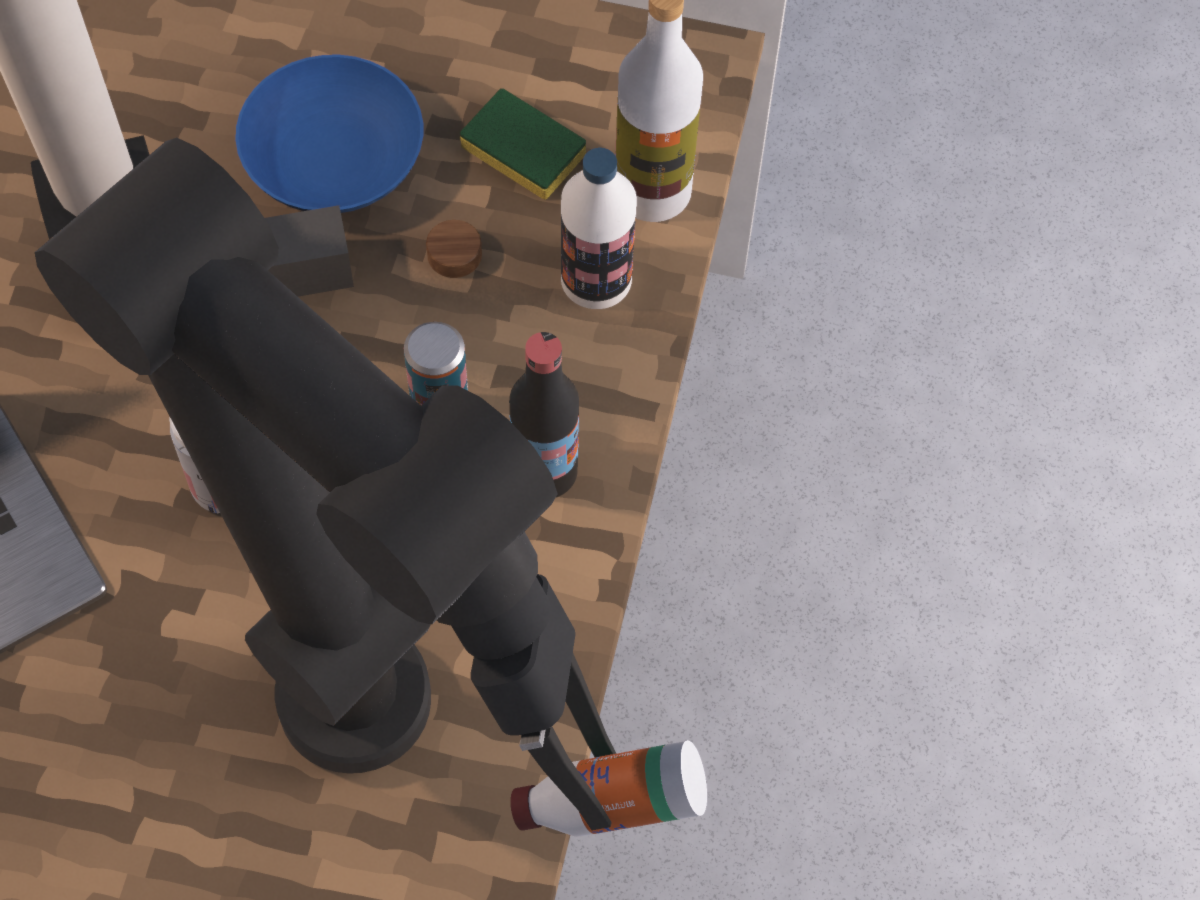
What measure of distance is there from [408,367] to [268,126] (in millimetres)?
372

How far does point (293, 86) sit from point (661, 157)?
39.1 centimetres

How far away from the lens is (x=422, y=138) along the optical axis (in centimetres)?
209.9

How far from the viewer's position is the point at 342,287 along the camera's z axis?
6.807ft

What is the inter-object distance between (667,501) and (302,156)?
2.385ft

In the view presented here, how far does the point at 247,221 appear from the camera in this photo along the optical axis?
132.9cm

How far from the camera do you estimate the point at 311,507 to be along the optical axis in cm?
155.6

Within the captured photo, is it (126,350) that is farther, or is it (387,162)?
(387,162)

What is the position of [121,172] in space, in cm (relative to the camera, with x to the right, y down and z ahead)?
(-40.3, -23.4, 184.0)

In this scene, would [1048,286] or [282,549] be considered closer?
[282,549]

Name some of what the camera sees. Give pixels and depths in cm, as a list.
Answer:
- block (311,251): 202.3 cm
- bottle (597,232): 194.9 cm

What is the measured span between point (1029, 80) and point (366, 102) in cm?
113.6

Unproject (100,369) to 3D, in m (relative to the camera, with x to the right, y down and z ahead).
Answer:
(-0.465, -0.075, 2.035)

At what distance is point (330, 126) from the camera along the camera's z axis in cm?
215.3

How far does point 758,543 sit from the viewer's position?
103.61 inches

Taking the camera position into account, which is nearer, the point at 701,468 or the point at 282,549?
the point at 282,549

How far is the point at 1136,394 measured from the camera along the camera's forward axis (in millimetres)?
2730

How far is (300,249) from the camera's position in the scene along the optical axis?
202.3 centimetres
